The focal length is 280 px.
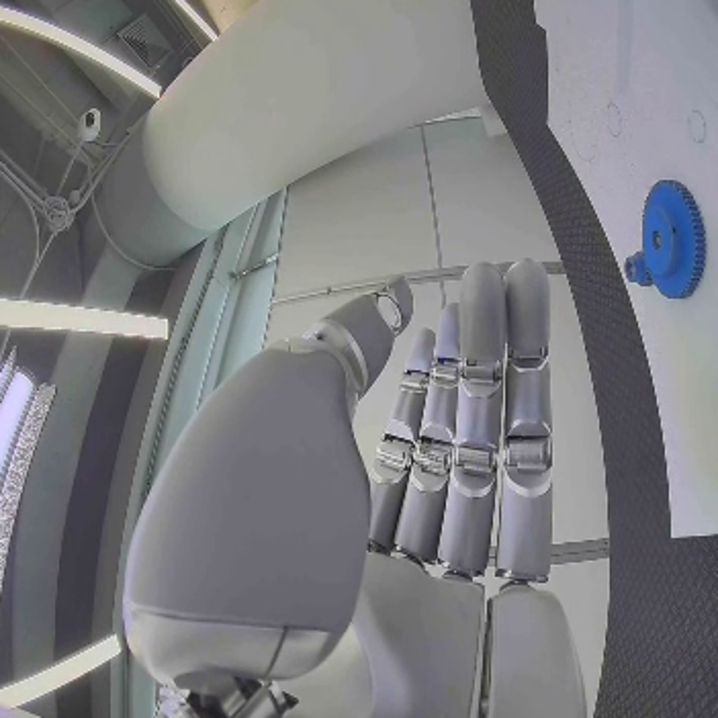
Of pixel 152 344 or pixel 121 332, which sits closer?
pixel 121 332

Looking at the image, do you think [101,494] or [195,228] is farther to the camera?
[195,228]

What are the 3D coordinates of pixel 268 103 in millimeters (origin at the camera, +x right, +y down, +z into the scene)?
(-402, -984, 1089)

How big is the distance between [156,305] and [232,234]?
802 millimetres

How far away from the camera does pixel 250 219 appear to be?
7.339 ft

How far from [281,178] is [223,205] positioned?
41.5cm

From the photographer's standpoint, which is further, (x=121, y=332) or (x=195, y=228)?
(x=195, y=228)

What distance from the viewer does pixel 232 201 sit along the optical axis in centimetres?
155.2

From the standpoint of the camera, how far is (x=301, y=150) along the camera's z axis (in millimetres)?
1324

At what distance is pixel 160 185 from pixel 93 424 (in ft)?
3.998

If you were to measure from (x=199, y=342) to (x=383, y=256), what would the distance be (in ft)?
4.597

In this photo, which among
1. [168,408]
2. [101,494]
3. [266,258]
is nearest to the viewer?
[101,494]

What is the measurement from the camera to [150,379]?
138.3 cm

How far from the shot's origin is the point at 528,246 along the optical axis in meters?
1.119

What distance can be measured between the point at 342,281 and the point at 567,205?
3.762 ft

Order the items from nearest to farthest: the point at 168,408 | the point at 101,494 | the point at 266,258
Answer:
the point at 101,494 < the point at 168,408 < the point at 266,258

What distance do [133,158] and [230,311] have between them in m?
1.144

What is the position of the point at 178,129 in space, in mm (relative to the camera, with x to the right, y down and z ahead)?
(-922, -1007, 1118)

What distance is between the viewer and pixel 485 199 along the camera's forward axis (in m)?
1.266

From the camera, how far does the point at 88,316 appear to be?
91.5 centimetres

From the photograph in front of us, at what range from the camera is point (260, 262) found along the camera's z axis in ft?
6.864

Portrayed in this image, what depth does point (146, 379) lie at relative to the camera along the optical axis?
1396 millimetres

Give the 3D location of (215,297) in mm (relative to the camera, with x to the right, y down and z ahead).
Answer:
(-1123, -410, 2013)
